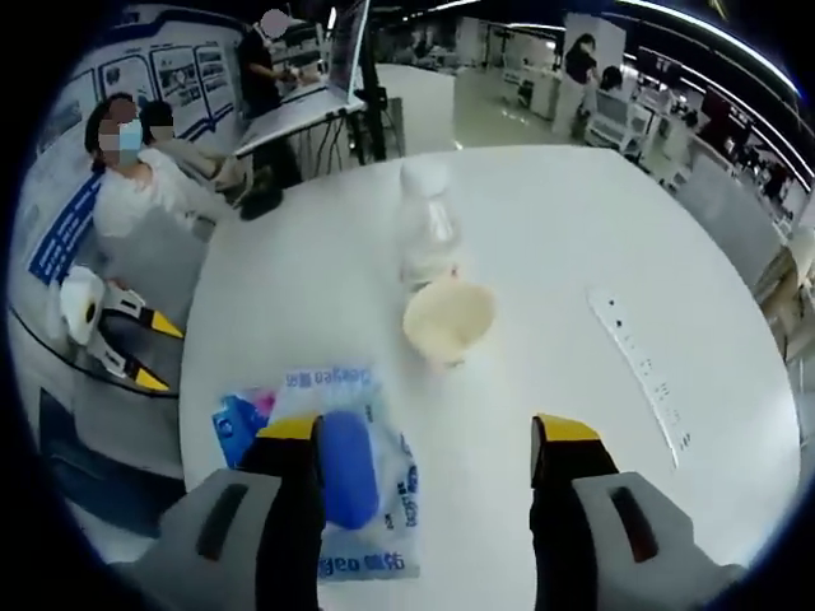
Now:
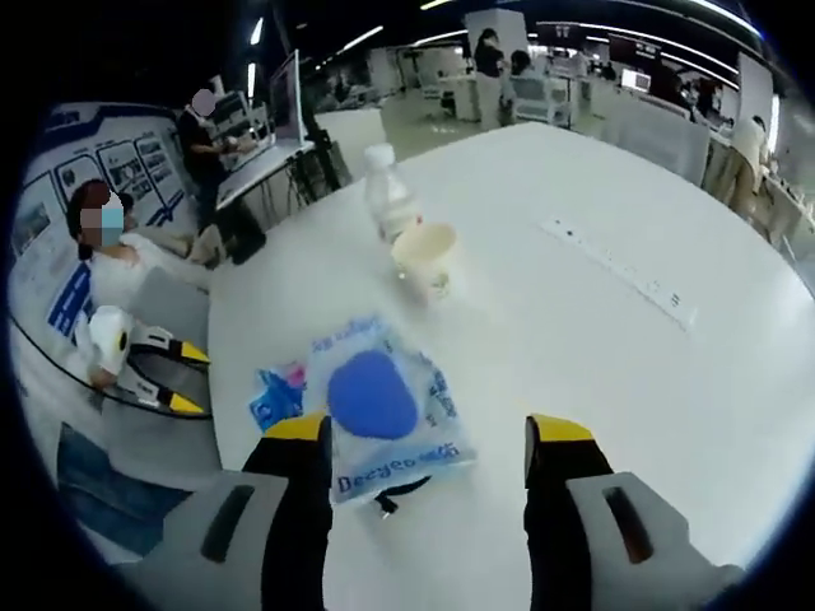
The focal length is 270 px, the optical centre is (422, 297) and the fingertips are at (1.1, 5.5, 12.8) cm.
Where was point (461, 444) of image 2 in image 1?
[409, 559]
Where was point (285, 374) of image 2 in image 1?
[253, 399]
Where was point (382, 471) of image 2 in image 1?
[327, 566]
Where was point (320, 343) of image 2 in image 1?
[296, 377]
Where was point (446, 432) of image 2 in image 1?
[399, 540]
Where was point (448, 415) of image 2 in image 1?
[408, 524]
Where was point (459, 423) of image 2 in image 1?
[416, 533]
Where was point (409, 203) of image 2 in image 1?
[449, 249]
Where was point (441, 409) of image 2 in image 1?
[402, 513]
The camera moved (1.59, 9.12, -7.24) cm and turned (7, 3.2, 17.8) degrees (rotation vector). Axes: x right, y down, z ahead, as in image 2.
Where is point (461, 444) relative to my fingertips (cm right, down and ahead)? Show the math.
Same point in image 1: (409, 559)
Lens distortion: too large to triangulate
Depth by eye ≈ 17.5 cm
Right of the camera ≈ 2.8 cm
Down from the camera ≈ 10.9 cm
Offset = (right, down, depth) - fingertips = (2.8, 10.9, 17.5) - (1.1, 5.5, 12.8) = (1.7, 5.4, 4.7) cm
Between the fingers? no
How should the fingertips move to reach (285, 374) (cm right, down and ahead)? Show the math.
Same point in image 1: (253, 399)
Lens distortion: too large to triangulate
Depth by eye ≈ 27.9 cm
Right of the camera ≈ -16.2 cm
Down from the camera ≈ 9.2 cm
Offset = (right, down, depth) - fingertips = (-16.2, 9.2, 27.9) - (1.1, 5.5, 12.8) = (-17.3, 3.7, 15.1) cm
Between the fingers? no
